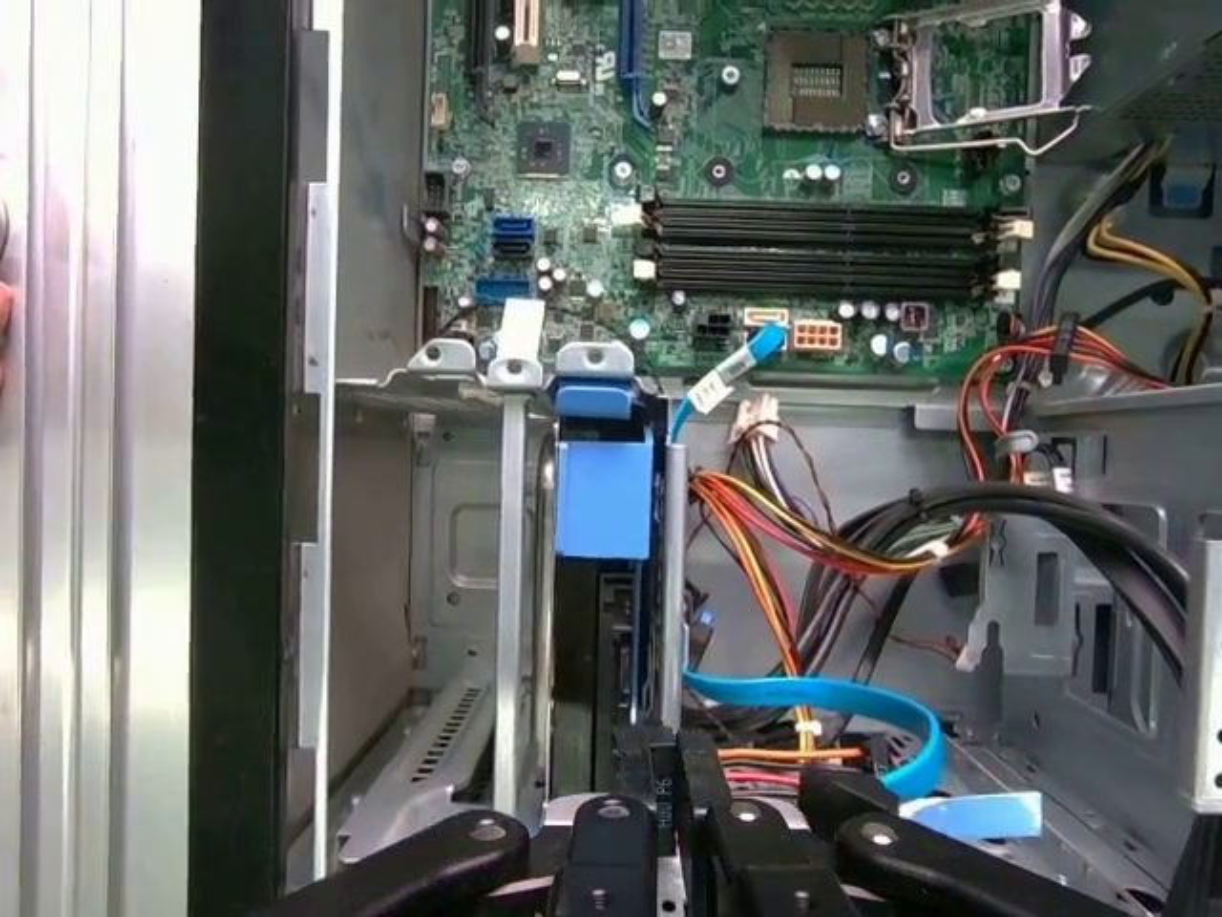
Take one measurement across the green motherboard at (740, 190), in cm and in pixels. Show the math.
Real span: about 24.5 cm
Edge pixels: (424, 190), (1024, 190)
Apparent span = 1024 - 424 = 600 px
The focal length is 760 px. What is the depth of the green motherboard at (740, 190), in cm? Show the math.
Distance from the camera = focal length * real span / apparent span = 760 * 24.5 / 600 = 31.0 cm
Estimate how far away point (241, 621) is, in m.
0.156
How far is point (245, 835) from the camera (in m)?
0.157
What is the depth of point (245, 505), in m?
0.156
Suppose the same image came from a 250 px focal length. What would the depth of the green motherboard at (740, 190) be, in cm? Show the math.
Distance from the camera = focal length * real span / apparent span = 250 * 24.5 / 600 = 10.2 cm
